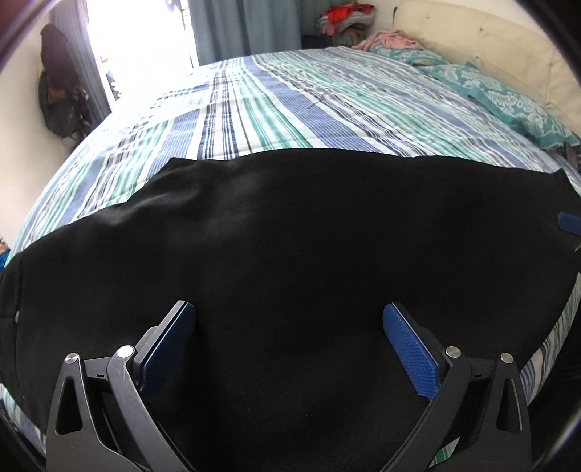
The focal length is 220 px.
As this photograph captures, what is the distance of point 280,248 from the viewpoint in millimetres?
120

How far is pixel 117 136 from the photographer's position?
1.235 feet

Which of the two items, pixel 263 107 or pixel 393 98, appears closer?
pixel 263 107

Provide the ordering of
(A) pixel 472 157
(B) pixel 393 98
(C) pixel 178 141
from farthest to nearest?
(B) pixel 393 98
(C) pixel 178 141
(A) pixel 472 157

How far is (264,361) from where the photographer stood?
9.2cm

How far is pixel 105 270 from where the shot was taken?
0.366 feet

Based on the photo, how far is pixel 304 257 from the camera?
116 mm

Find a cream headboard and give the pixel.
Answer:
(490, 40)

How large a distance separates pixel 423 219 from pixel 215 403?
159mm

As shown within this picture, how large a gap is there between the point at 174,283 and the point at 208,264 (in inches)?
0.90

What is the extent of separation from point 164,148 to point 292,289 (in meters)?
0.28

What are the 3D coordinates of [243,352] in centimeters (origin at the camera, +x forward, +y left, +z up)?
(9.4, 2.1, -5.2)

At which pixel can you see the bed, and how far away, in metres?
[276, 109], 0.314 metres

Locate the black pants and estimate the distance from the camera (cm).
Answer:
[291, 254], 11.7 cm

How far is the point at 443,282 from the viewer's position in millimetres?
105

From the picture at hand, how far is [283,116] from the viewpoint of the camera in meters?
0.29

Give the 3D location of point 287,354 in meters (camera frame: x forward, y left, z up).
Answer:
(0.093, 0.001, -0.052)

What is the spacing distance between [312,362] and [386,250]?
0.233 feet

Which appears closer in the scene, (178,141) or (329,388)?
(329,388)

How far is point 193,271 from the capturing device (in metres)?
0.12
